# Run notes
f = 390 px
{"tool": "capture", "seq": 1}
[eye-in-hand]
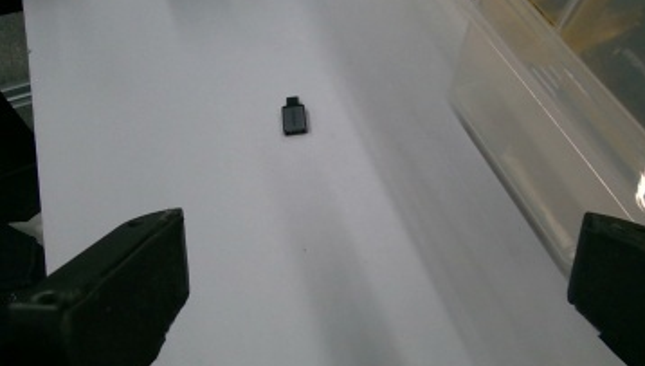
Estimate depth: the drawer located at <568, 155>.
Approx. 5.9 inches.
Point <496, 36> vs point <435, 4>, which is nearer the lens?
Point <496, 36>.
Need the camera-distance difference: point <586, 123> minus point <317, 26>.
Approx. -6.4 inches.
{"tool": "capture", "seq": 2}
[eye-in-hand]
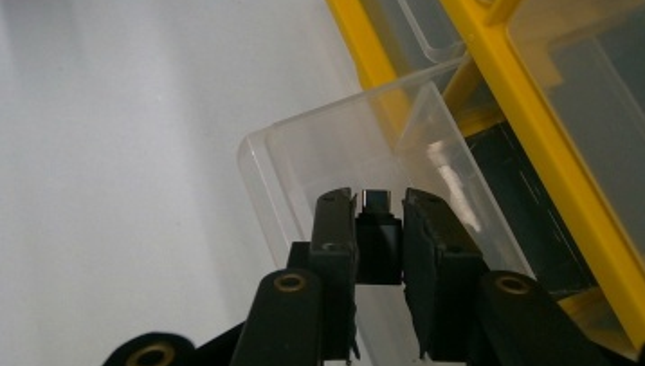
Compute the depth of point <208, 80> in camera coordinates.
Approx. 10.4 inches.
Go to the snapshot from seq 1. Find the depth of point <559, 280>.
Approx. 7.7 inches.
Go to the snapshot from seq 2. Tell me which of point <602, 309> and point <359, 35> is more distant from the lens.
Point <359, 35>.
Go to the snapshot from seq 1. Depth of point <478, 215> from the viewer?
Approx. 8.4 inches.
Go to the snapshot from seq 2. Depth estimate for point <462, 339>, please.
Approx. 2.6 inches.
